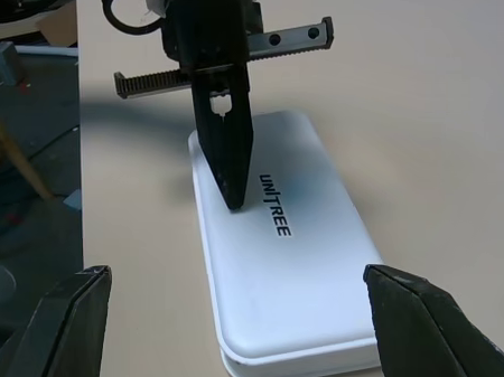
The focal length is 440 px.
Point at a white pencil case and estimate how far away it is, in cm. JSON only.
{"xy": [295, 312], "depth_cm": 20.7}
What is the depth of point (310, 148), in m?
0.292
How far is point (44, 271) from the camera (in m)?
1.335
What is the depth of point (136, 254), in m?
0.275
